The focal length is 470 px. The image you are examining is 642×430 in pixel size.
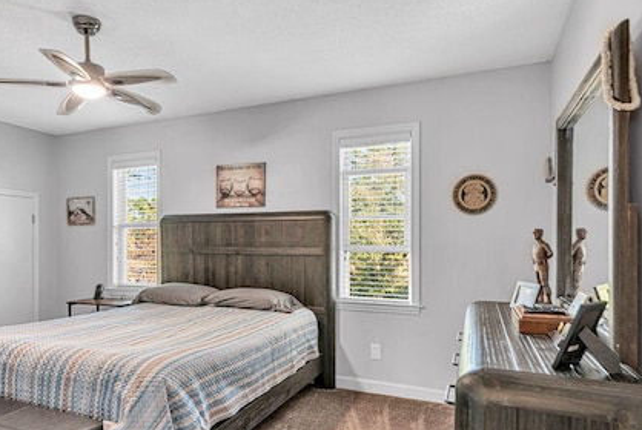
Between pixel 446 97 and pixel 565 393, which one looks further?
pixel 446 97

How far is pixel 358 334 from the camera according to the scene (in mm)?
4034

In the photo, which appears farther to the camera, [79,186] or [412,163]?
[79,186]

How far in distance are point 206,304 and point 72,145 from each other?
111 inches

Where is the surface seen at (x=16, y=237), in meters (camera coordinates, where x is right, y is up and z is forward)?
(-3.37, -0.24, 4.80)

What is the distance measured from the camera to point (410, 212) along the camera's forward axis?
13.0ft

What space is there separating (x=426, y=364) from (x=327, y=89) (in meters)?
2.43

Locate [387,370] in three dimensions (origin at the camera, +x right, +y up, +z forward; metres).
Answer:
(0.55, -1.32, 3.93)

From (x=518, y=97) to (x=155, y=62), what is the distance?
267cm

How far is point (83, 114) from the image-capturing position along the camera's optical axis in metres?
4.56

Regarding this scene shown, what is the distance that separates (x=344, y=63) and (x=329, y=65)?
11 centimetres

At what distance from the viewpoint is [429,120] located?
397 cm

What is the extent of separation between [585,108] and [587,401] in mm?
1550

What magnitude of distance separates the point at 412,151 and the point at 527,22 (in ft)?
3.94

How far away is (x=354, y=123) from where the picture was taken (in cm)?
418

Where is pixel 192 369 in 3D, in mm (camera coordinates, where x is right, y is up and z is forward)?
(-620, -746, 2144)

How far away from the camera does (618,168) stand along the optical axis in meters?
1.60

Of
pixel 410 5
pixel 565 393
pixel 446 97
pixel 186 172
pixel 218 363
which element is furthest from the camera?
pixel 186 172

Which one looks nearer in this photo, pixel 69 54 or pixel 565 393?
pixel 565 393

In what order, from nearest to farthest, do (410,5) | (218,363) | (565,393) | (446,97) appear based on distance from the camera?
(565,393)
(218,363)
(410,5)
(446,97)

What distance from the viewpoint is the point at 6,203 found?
472 cm

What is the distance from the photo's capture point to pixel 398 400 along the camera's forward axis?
3.80 metres

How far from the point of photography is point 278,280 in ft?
13.8
